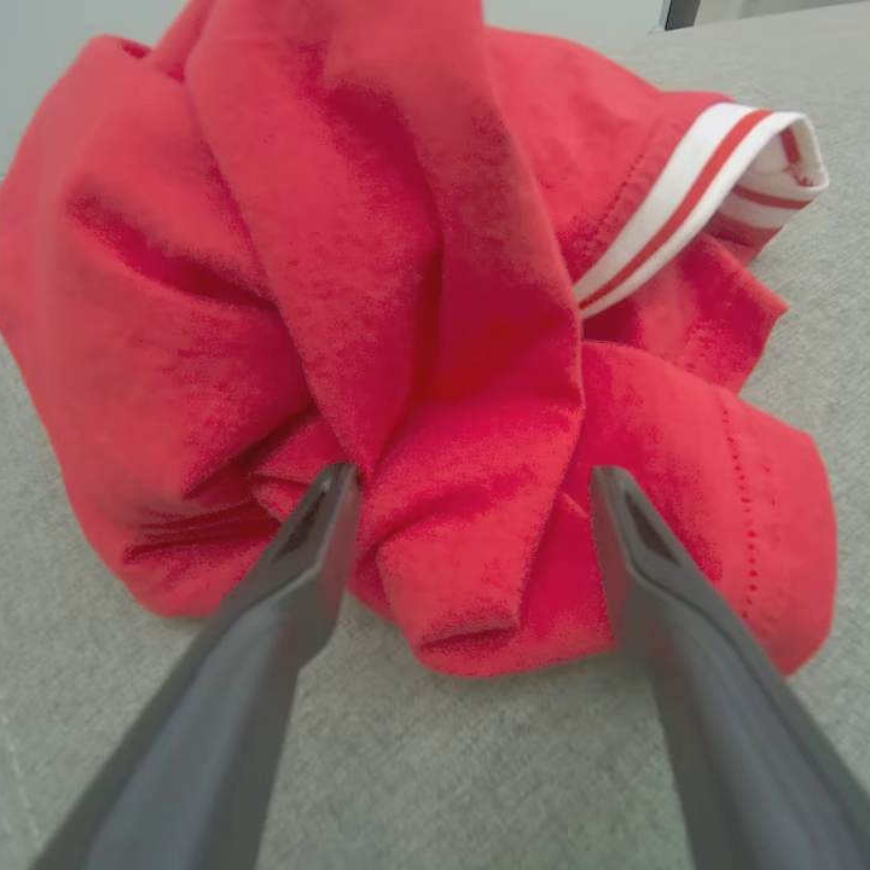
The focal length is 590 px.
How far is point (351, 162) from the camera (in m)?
0.088
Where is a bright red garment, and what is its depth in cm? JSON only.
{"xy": [373, 233], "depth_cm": 9.0}
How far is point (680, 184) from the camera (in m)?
0.115
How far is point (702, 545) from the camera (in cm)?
9.7
